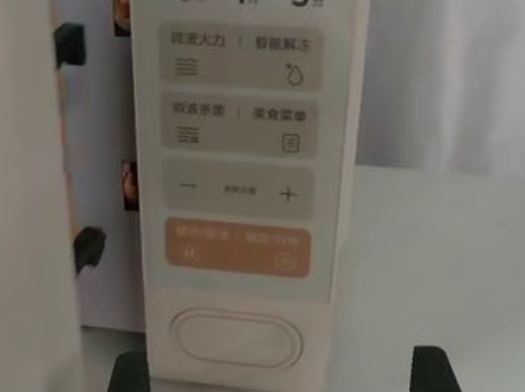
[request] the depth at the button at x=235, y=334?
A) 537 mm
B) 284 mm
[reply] B
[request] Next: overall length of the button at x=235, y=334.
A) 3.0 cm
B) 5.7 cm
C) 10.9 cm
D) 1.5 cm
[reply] B
